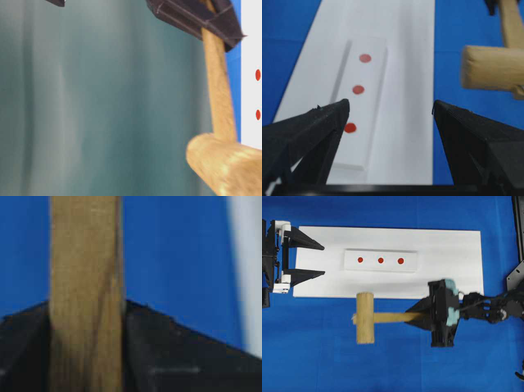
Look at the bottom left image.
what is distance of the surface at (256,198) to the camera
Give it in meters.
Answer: The depth is 0.324 meters.
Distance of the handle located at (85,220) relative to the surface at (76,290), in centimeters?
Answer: Estimated: 1.6 centimeters.
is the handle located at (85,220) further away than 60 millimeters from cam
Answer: Yes.
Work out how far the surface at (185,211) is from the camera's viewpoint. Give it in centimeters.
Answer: That's 31.1 centimeters.
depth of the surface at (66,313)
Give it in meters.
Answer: Close to 0.124 meters.
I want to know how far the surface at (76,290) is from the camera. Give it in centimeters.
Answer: About 12.4 centimeters from the camera.
